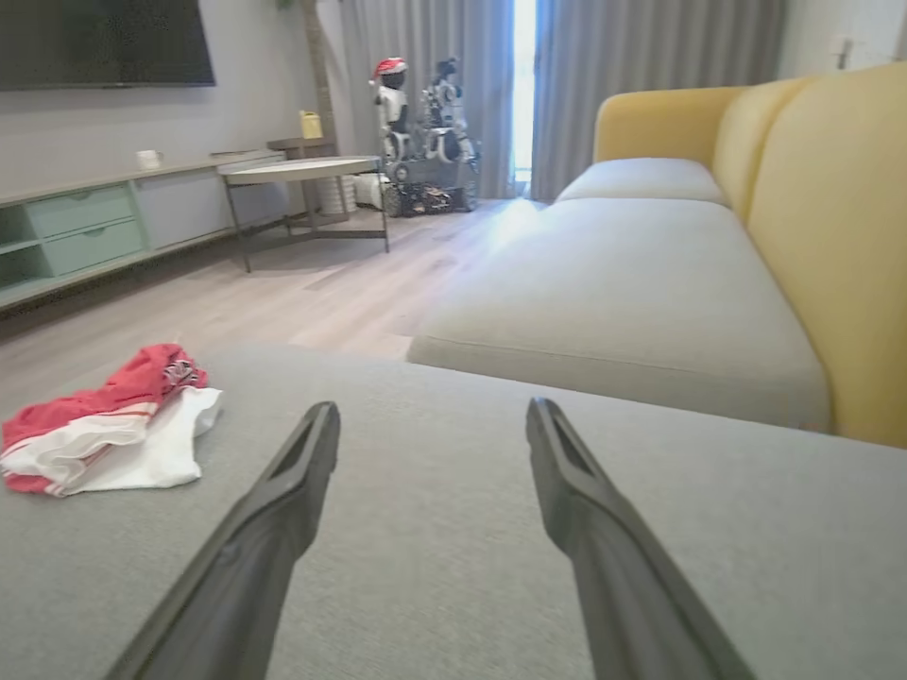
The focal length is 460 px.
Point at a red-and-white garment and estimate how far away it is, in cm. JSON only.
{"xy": [99, 440], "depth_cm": 38.8}
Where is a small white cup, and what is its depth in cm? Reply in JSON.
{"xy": [149, 159], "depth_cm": 221.0}
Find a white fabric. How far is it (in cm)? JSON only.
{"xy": [628, 308], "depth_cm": 67.0}
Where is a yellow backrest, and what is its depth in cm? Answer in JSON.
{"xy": [889, 220], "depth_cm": 50.0}
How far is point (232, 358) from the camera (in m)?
0.604
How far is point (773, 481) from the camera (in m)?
0.328
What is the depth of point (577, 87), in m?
3.228
